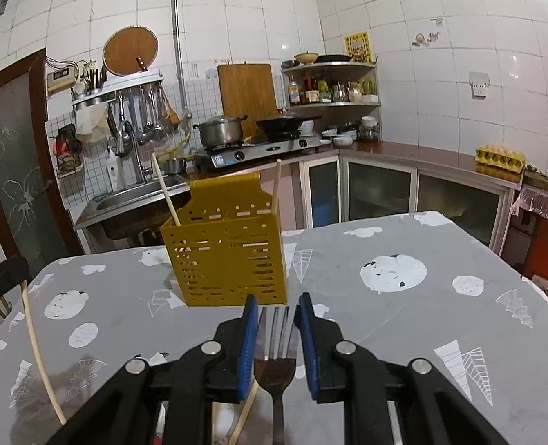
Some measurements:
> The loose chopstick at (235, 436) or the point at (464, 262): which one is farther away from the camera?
The point at (464, 262)
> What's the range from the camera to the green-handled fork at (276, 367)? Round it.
10 cm
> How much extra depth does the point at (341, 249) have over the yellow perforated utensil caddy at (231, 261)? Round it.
12 cm
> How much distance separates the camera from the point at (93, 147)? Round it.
121 cm
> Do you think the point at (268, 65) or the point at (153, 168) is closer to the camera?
The point at (153, 168)
